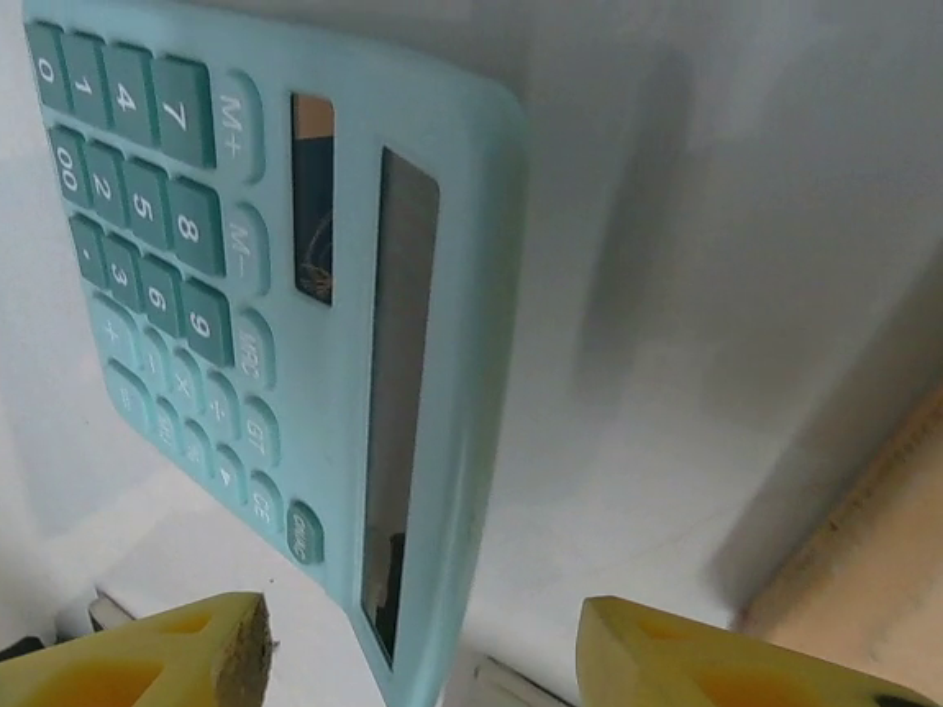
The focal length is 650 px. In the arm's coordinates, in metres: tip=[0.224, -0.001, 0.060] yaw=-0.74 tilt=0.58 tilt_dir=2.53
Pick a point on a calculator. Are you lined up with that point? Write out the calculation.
Calculator: pixel (287, 296)
Spot straight below the gripper: (456, 584)
Error right in the picture ≈ -0.044 m
Error up in the picture ≈ 0.034 m
Picture right, in the arm's axes = (cos(yaw), sin(yaw)) = (cos(-0.74), sin(-0.74)) = (0.738, -0.674)
Picture up, in the arm's axes = (-sin(yaw), cos(yaw)) = (0.674, 0.738)
Move = error right × picture right + error up × picture up = -0.044 × (0.738, -0.674) + 0.034 × (0.674, 0.738) = (-0.010, 0.055) m
New position = tip + move = (0.224, -0.001) + (-0.010, 0.055) = (0.214, 0.054) m
Distance to move = √((-0.010)² + 0.055²) = 0.056 m
Lined up (within 0.02 m)? 0.056 ≥ 0.02, so no
